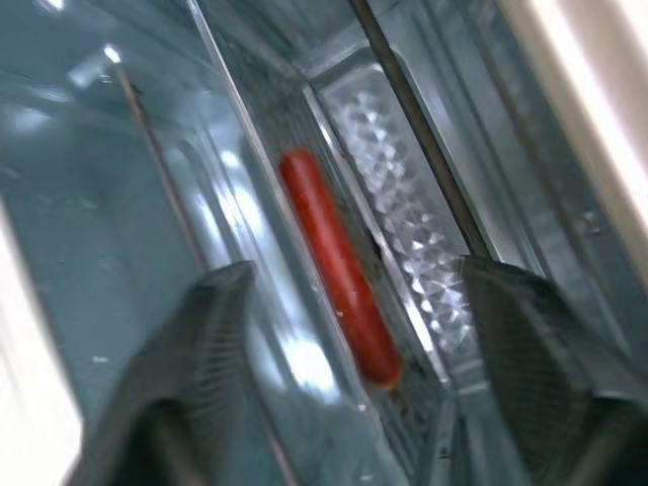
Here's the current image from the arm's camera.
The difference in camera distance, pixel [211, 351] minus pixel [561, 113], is -0.9in.
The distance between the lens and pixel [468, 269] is 3.9in.
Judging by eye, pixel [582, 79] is 3.4in from the camera.
